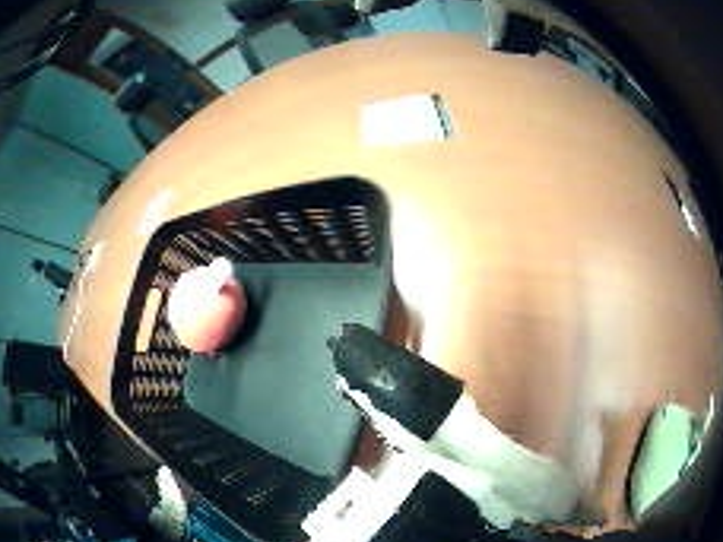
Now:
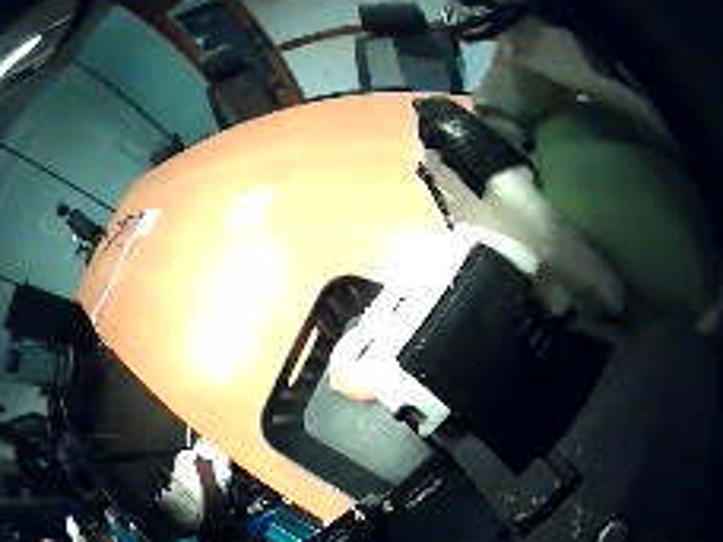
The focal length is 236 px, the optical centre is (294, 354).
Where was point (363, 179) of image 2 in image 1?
[234, 147]
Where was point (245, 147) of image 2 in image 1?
[159, 162]
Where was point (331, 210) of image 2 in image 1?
[207, 186]
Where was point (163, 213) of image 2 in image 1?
[104, 243]
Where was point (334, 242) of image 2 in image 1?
hidden
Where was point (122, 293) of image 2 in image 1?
[81, 323]
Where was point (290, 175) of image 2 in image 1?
[183, 171]
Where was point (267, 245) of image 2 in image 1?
hidden
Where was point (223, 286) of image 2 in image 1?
hidden
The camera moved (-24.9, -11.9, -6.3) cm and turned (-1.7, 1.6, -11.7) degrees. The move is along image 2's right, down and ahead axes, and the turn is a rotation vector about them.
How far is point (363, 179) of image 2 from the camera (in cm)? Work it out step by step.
In image 1: (234, 147)
Lens distortion: too large to triangulate
Estimated depth: about 55.1 cm
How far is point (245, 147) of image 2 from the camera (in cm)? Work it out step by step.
In image 1: (159, 162)
Lens distortion: too large to triangulate
Estimated depth: about 87.1 cm
